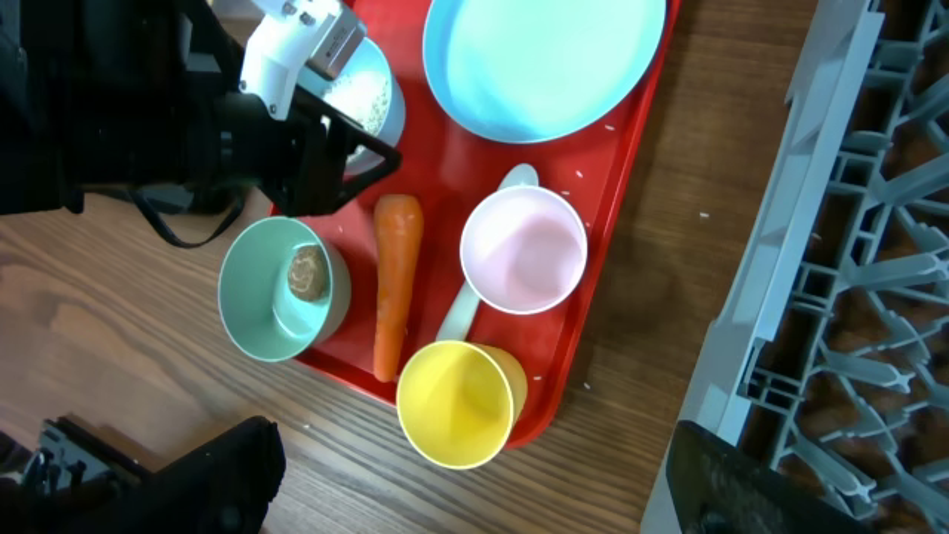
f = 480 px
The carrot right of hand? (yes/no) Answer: No.
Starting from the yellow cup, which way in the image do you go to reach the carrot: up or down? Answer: Up.
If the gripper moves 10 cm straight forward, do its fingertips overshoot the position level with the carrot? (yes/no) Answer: No.
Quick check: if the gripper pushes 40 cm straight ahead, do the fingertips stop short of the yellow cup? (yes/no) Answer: No.
